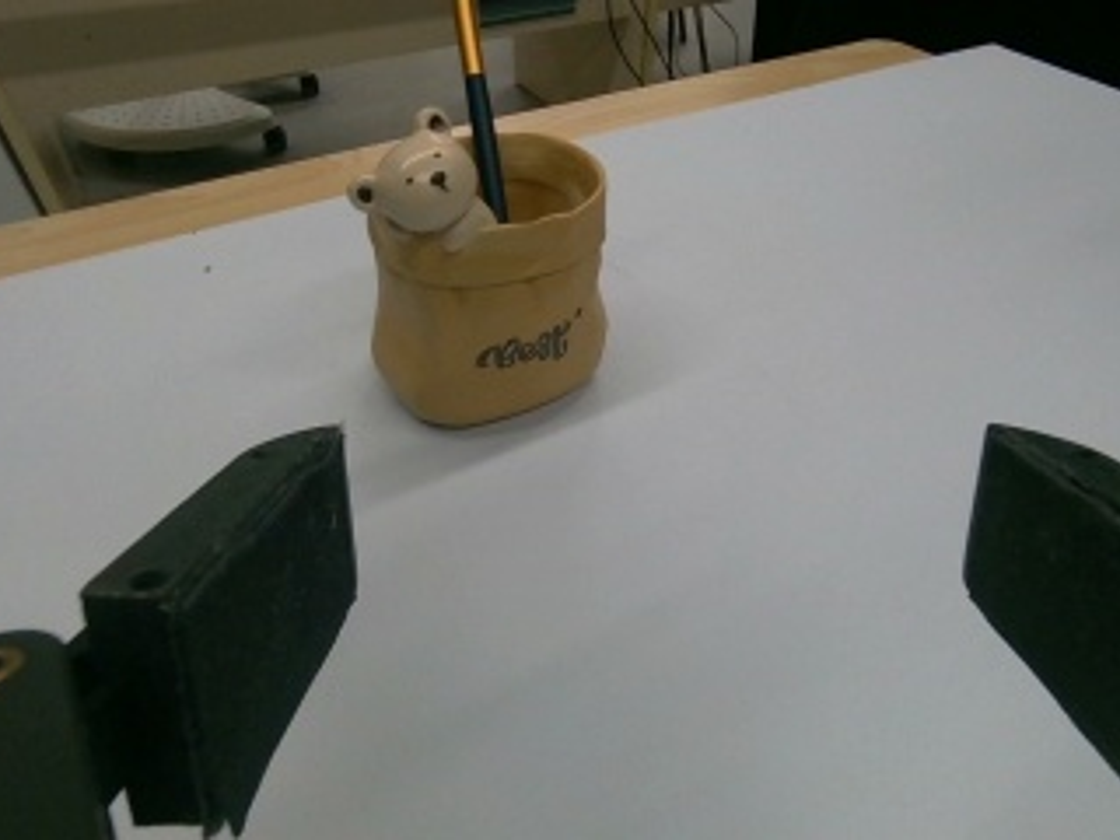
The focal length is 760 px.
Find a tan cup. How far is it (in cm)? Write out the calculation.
Pixel: (491, 316)
Edges: (379, 280), (596, 280)
Span in pixels = 596 - 379 = 217 px
Physical span: about 7.0 cm
Distance from the camera = focal length * physical span / span in pixels = 760 * 7.0 / 217 = 24.5 cm
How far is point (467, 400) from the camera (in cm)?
25.8
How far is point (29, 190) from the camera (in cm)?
119.8
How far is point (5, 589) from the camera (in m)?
0.22
